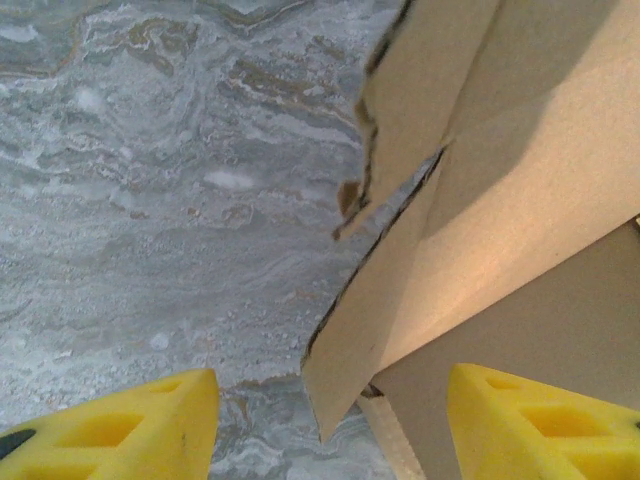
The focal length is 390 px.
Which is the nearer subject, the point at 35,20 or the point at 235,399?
the point at 235,399

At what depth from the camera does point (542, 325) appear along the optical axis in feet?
0.940

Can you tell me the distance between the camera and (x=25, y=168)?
24.9 centimetres

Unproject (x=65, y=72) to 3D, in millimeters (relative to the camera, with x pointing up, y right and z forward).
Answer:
(116, -180, 268)

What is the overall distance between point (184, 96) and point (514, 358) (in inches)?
11.84

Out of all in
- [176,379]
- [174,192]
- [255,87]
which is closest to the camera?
[176,379]

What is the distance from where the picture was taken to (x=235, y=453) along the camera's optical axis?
23.3cm

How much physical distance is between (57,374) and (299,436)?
0.483ft

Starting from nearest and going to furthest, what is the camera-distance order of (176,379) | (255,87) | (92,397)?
(176,379) → (92,397) → (255,87)

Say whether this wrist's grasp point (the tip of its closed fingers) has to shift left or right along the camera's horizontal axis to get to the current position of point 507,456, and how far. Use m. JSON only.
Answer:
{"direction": "right", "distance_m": 0.029}

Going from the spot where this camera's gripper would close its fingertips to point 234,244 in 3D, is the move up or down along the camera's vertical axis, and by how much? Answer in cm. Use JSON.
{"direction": "up", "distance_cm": 3.2}

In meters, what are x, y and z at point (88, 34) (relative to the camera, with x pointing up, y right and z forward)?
(0.148, -0.169, 0.278)

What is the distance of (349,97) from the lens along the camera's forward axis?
30.5 cm

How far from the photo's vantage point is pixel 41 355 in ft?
0.743

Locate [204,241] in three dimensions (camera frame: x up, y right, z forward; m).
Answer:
(-0.001, -0.079, 0.259)

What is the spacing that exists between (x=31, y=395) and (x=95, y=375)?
0.034m

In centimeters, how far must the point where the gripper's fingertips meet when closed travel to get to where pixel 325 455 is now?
17.8

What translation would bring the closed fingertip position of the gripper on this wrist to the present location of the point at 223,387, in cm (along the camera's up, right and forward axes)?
(-5.5, -6.4, 14.8)

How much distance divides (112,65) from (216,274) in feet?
0.551

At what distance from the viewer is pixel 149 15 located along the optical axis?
29.0cm

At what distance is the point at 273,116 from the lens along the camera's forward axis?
0.289 meters

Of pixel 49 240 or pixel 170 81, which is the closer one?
pixel 49 240

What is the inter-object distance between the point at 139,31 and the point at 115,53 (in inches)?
0.99

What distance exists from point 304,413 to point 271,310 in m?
0.068

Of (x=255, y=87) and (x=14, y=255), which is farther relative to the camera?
(x=255, y=87)

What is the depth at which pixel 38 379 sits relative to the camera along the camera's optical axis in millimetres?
223

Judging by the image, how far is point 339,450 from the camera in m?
0.244
